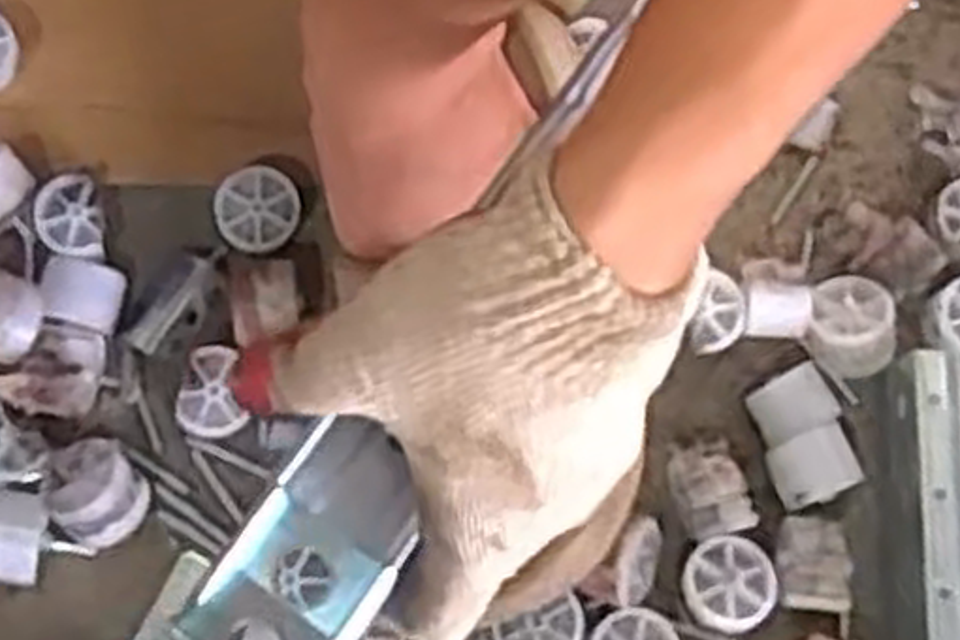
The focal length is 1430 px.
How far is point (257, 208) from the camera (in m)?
0.586
